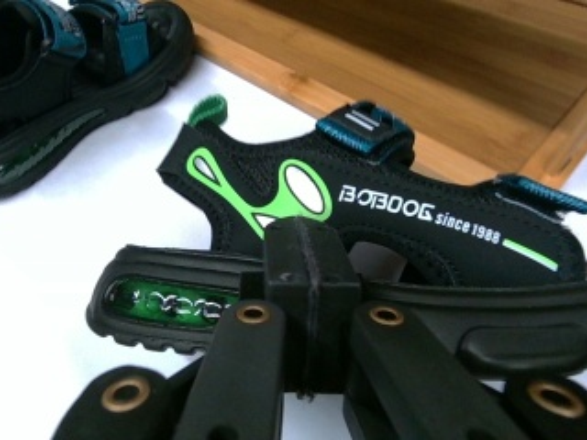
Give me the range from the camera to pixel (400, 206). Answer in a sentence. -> It's 0.109 m away.
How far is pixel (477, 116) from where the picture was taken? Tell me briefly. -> Roughly 0.249 m.
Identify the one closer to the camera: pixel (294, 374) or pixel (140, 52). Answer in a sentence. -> That's pixel (294, 374).
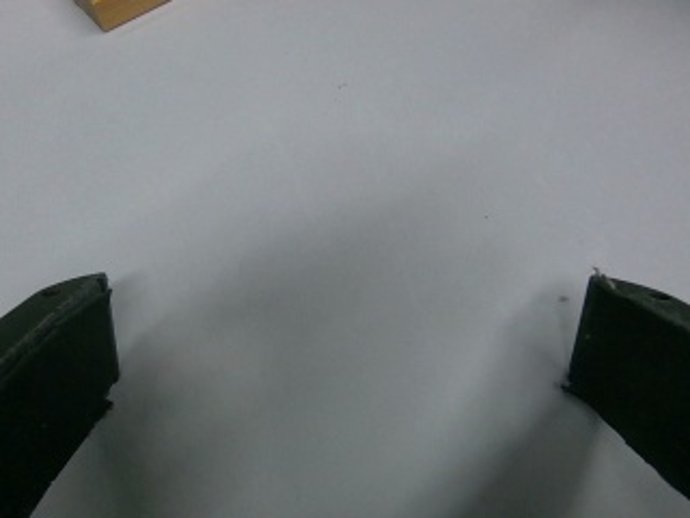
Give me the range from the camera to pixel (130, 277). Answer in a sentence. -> It's 0.107 m away.
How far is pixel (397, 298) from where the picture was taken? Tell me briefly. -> Roughly 0.112 m.
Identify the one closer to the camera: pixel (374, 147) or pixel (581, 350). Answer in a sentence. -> That's pixel (581, 350).
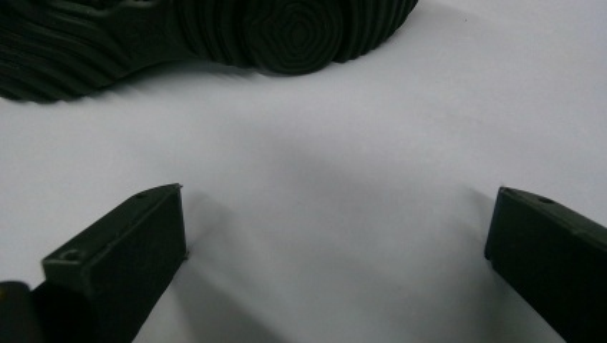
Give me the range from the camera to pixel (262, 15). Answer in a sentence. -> It's 0.107 m away.
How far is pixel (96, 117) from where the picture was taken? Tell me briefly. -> Roughly 0.122 m.
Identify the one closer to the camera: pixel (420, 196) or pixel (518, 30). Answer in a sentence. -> That's pixel (420, 196).
